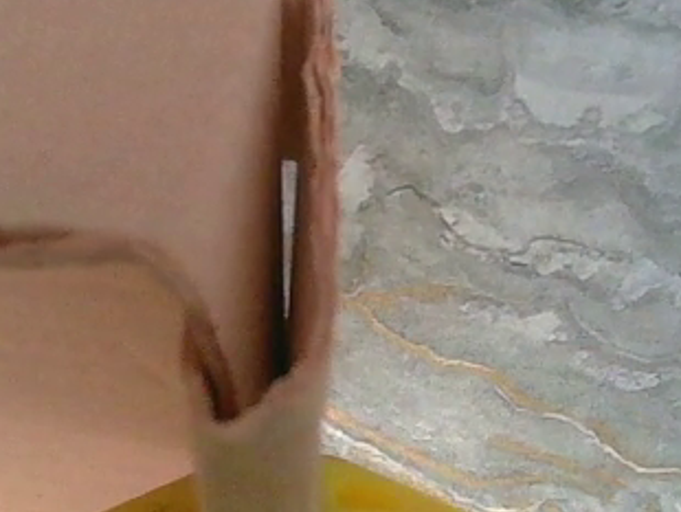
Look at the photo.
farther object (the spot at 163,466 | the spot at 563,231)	The spot at 563,231.
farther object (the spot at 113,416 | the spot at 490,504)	The spot at 490,504.
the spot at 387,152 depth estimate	0.124m.
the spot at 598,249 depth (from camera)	0.130m.
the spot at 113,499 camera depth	0.112m.
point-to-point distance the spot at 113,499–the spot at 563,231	0.073m.
